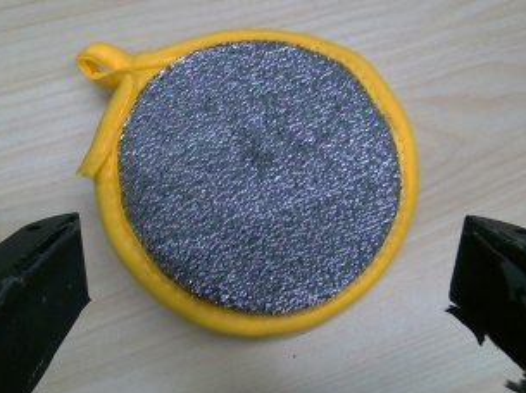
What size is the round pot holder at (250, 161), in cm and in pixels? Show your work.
True span ≈ 12.8 cm
Edge pixels: (95, 185), (416, 180)
Span in the image = √((416 - 95)² + (185 - 180)²) = 321 px
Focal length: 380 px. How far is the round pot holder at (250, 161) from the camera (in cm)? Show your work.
Depth = focal length × true span / span in the image = 380 × 12.8 / 321 = 15.2 cm
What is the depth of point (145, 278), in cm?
14.0
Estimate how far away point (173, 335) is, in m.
0.159
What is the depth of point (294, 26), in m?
0.181
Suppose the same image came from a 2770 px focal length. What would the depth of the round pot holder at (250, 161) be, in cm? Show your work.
Depth = focal length × true span / span in the image = 2770 × 12.8 / 321 = 110.5 cm
